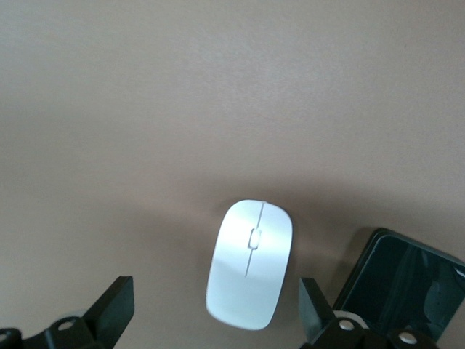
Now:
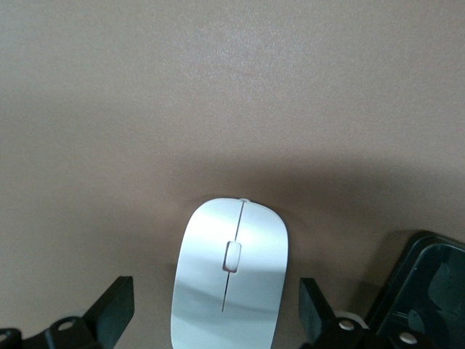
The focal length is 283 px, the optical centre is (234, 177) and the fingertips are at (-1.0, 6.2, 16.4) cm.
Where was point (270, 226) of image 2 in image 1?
[281, 219]
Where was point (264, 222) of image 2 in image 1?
[277, 216]
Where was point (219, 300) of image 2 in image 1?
[243, 269]
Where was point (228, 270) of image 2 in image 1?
[251, 248]
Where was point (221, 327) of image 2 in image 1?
[243, 289]
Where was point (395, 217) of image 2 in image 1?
[364, 218]
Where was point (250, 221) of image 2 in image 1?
[267, 215]
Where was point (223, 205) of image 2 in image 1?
[249, 204]
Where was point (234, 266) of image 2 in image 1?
[255, 245]
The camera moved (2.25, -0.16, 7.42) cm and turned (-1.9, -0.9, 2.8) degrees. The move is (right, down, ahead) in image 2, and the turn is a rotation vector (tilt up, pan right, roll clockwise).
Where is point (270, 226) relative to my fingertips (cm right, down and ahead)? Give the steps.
Match in image 1: (281, 219)
Lens distortion: small
With the camera's turn undone = (281, 219) rotated by (1.9, 0.9, -2.8) degrees = (287, 207)
Parallax in y = 207 - 226 = -19 px
Pixels from centre = 207 - 177 = 30 px
Depth = (focal length · move down - pixels from centre · move ahead) / parallax = (283 · (-0.16) - 30 · 7.42) / (-19) = (-45.28 - 222.6) / (-19) = -267.88 / (-19) = 14.1 cm
Right of the camera = (x - centre x) · depth / focal length = (270 - 234) · 14.1 / 283 = 1.8 cm
Down from the camera = (y - centre y) · depth / focal length = (226 - 177) · 14.1 / 283 = 2.4 cm
Offset = (right, down, depth) - fingertips = (1.8, 2.4, 14.1) - (-1.0, 6.2, 16.4) = (2.8, -3.8, -2.3) cm
Between the fingers? no
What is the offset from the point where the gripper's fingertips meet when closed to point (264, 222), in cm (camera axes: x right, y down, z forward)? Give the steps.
Match in image 1: (277, 216)
Lens distortion: small
With the camera's turn undone = (277, 216) rotated by (1.9, 0.9, -2.8) degrees = (283, 204)
Parallax in x = 283 - 264 = 19 px
Pixels from centre = 283 - 234 = 49 px
Depth = (focal length · move right - pixels from centre · move ahead) / parallax = (283 · 2.25 - 49 · 7.42) / 19 = (636.75 - 363.58) / 19 = 273.17 / 19 = 14.4 cm
Right of the camera = (x - centre x) · depth / focal length = (264 - 234) · 14.4 / 283 = 1.5 cm
Down from the camera = (y - centre y) · depth / focal length = (222 - 177) · 14.4 / 283 = 2.3 cm
Offset = (right, down, depth) - fingertips = (1.5, 2.3, 14.4) - (-1.0, 6.2, 16.4) = (2.5, -3.9, -2.0) cm
Between the fingers? no
